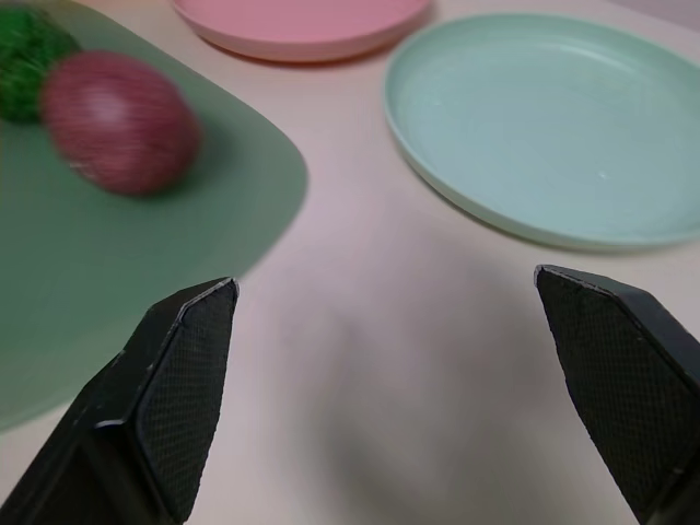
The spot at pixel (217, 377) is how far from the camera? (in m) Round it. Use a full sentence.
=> The estimated depth of the spot at pixel (217, 377) from the camera is 0.08 m.
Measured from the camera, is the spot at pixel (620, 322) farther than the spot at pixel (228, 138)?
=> no
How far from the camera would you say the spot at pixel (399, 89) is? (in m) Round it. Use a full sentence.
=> The depth of the spot at pixel (399, 89) is 0.26 m.
